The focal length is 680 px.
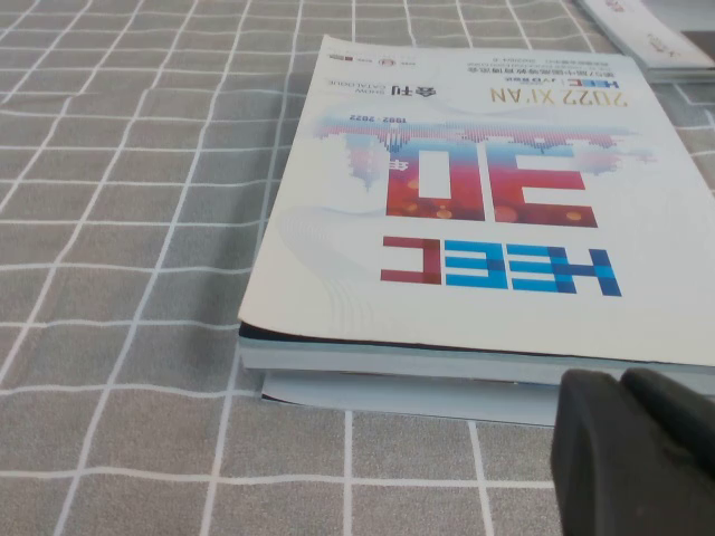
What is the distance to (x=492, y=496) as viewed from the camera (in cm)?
23.6

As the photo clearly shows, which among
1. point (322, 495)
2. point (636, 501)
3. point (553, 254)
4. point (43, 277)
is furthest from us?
point (43, 277)

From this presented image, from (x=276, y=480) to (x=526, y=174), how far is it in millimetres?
186

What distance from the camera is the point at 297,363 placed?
10.05 inches

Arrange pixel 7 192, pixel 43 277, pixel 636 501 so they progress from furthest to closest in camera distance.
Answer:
pixel 7 192 > pixel 43 277 > pixel 636 501

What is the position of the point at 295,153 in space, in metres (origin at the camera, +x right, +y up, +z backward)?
(-0.034, 0.063, -0.353)

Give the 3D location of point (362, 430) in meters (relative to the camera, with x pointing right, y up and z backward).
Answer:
(0.001, -0.059, -0.259)

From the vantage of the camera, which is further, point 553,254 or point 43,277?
point 43,277

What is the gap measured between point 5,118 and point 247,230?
223 millimetres

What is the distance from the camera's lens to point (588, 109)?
0.380 m

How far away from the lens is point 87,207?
378 mm

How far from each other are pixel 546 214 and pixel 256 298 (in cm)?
13.4

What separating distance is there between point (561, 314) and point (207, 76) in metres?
0.345

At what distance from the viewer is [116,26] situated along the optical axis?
575 mm

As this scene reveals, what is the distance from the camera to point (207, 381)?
0.280 meters

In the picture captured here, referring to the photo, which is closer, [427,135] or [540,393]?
[540,393]

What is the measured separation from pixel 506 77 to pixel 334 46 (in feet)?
0.395

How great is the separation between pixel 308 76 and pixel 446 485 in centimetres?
34.1

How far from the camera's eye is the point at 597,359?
24.0 cm

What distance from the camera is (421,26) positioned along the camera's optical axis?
55.3 cm

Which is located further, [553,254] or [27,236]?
[27,236]

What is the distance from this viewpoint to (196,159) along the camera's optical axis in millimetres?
411

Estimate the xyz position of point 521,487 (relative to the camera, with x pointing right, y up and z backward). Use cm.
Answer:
(5.6, -7.4, -23.8)
